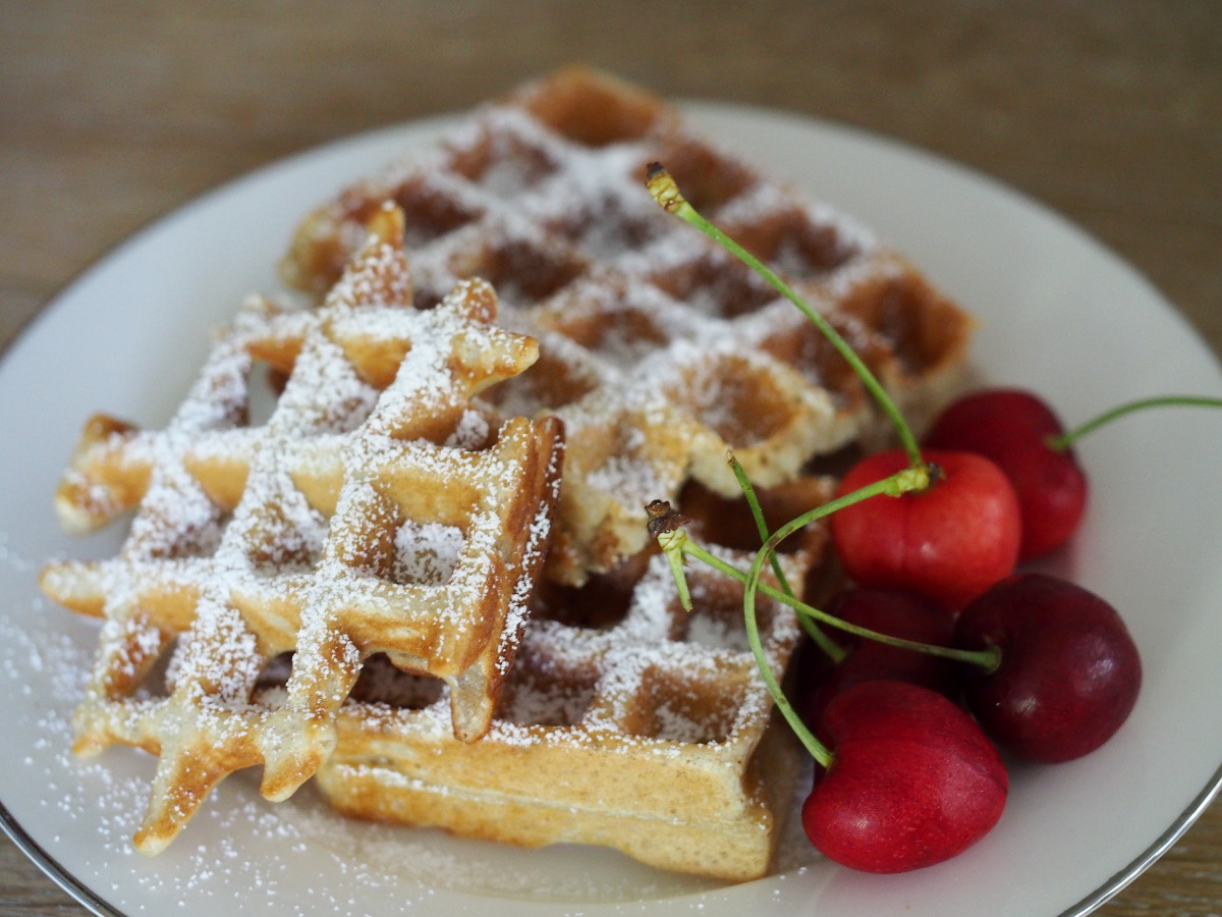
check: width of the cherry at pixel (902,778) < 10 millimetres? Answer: No
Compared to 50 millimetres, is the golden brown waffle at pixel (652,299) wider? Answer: Yes
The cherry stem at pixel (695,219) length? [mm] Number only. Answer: 49
